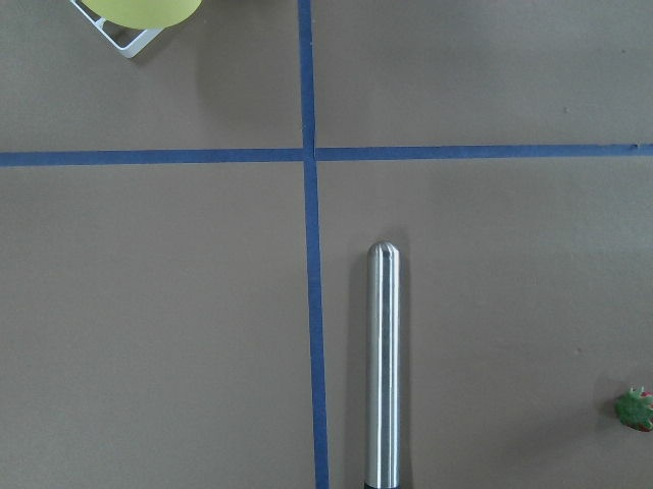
- At what distance from the camera does the spot at pixel column 124, row 213 appear? (Unit: cm) Just the number.
= 33.8
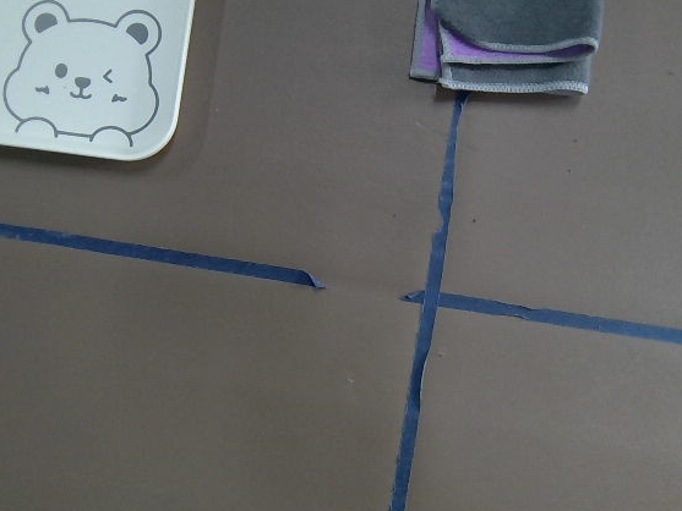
- At what distance from the camera does the spot at pixel column 77, row 231 appear? (Unit: cm) Just the number.
= 39.9
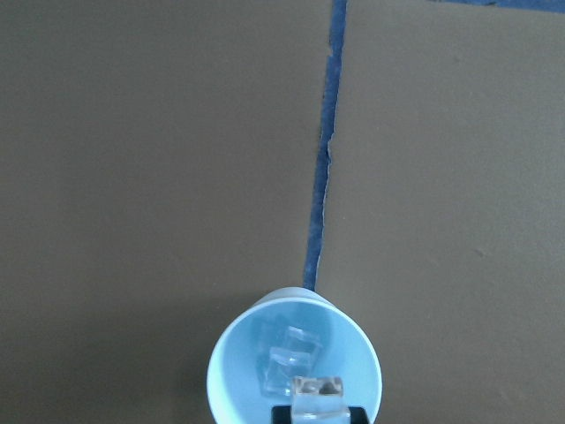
- At what distance from the camera does the spot at pixel column 27, row 339 appear? (Unit: cm) Just the number.
= 26.5
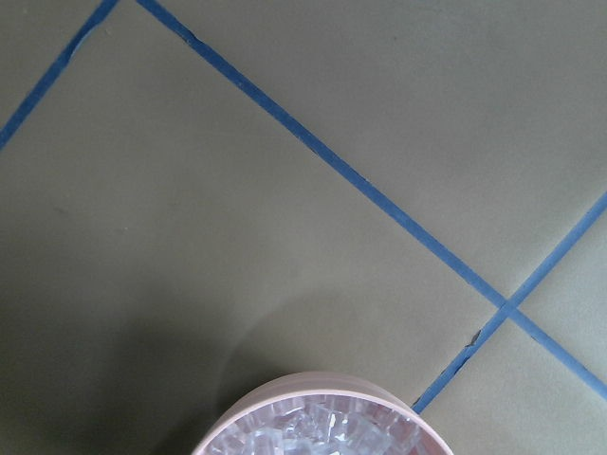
- At what distance from the camera does the spot at pixel column 425, row 298 appear? (Unit: cm) Just the number.
= 36.9
